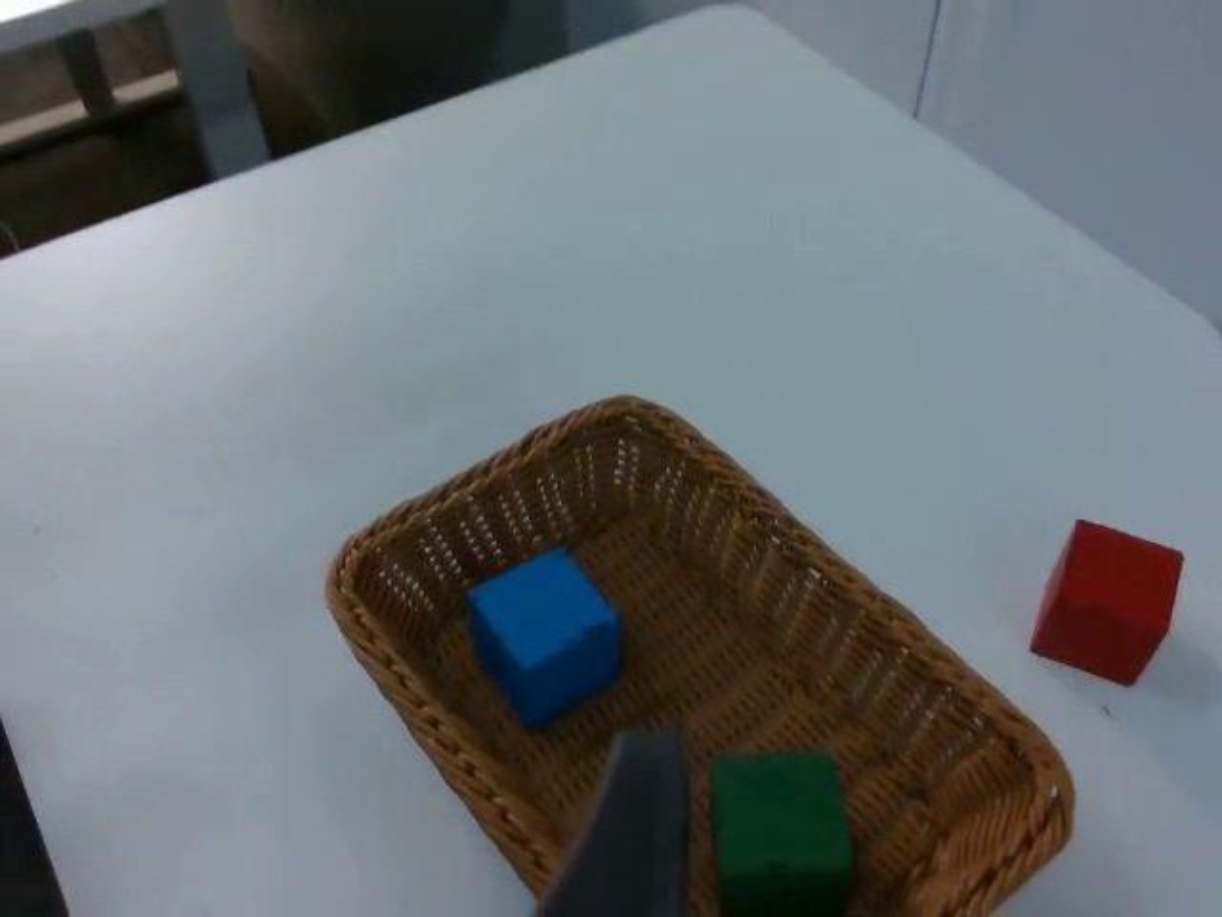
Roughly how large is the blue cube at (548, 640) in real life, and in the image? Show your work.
Physical size ≈ 6.8 cm
Opposite edges: (508, 572), (583, 699)
Size in pixels = √((583 - 508)² + (699 - 572)²) = 147 px
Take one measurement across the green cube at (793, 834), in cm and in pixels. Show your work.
Physical size ≈ 5.0 cm
Opposite edges: (715, 834), (848, 834)
Size in pixels = 848 - 715 = 133 px
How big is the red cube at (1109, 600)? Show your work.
Physical size ≈ 6.5 cm
Opposite edges: (1086, 669), (1132, 537)
Size in pixels = √((1132 - 1086)² + (669 - 537)²) = 140 px
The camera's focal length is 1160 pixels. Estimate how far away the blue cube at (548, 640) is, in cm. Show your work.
Distance from the camera = focal length × physical size / size in pixels = 1160 × 6.8 / 147 = 53.7 cm
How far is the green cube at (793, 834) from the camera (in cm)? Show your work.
Distance from the camera = focal length × physical size / size in pixels = 1160 × 5.0 / 133 = 43.6 cm
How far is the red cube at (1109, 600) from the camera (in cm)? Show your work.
Distance from the camera = focal length × physical size / size in pixels = 1160 × 6.5 / 140 = 53.9 cm
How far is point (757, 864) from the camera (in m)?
0.433
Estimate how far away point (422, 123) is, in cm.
85.9
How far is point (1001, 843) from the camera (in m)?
0.438
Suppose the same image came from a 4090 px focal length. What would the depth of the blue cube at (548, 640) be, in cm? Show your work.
Distance from the camera = focal length × physical size / size in pixels = 4090 × 6.8 / 147 = 189.2 cm
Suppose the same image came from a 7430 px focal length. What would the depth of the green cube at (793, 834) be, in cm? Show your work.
Distance from the camera = focal length × physical size / size in pixels = 7430 × 5.0 / 133 = 279.3 cm
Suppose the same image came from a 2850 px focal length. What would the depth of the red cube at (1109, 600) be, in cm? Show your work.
Distance from the camera = focal length × physical size / size in pixels = 2850 × 6.5 / 140 = 132.3 cm
